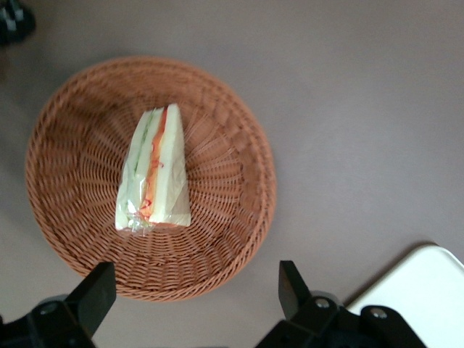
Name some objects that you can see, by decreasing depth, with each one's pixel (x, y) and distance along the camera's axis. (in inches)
white tray: [426, 287], 15.7 in
brown wicker basket: [80, 140], 14.0 in
wrapped sandwich: [153, 192], 10.5 in

